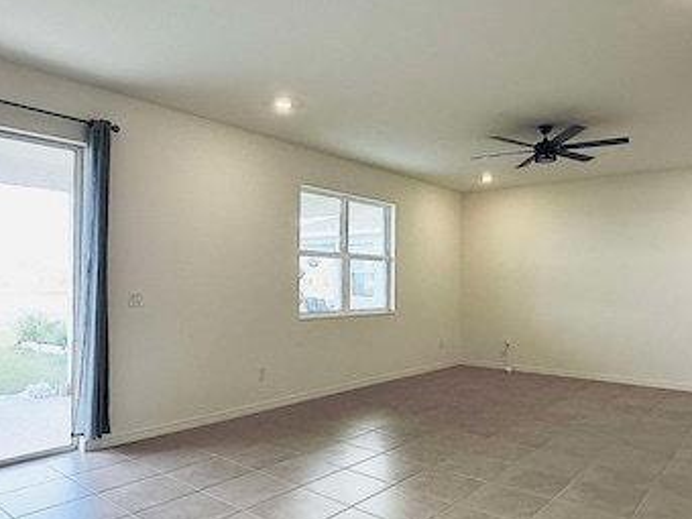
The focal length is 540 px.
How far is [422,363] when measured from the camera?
761 centimetres

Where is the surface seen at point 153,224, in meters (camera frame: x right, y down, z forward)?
(-1.60, -0.28, 4.60)

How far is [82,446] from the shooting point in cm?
417

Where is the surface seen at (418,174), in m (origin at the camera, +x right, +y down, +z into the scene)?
(0.99, -1.13, 7.20)

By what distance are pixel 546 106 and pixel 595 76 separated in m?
0.66

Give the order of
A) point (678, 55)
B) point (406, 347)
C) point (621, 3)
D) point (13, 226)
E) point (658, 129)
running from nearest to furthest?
1. point (621, 3)
2. point (678, 55)
3. point (13, 226)
4. point (658, 129)
5. point (406, 347)

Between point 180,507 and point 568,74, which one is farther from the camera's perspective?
point 568,74

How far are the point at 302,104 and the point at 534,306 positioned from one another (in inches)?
189

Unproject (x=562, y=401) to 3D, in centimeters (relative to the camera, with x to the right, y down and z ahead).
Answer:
(239, 157, 570)

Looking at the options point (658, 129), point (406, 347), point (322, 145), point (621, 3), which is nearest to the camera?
point (621, 3)

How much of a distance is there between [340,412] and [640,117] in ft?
12.7

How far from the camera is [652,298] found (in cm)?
660

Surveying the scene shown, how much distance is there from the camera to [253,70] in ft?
12.4

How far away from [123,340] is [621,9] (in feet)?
13.4

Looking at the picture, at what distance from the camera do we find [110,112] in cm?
438

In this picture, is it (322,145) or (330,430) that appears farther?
(322,145)

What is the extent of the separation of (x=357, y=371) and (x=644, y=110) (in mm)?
4121

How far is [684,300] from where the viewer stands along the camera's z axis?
6.36m

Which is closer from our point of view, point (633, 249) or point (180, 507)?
point (180, 507)

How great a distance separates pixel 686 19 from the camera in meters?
2.87

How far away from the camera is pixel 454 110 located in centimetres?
455

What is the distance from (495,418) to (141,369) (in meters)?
3.24

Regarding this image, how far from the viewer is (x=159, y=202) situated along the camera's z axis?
4.65m
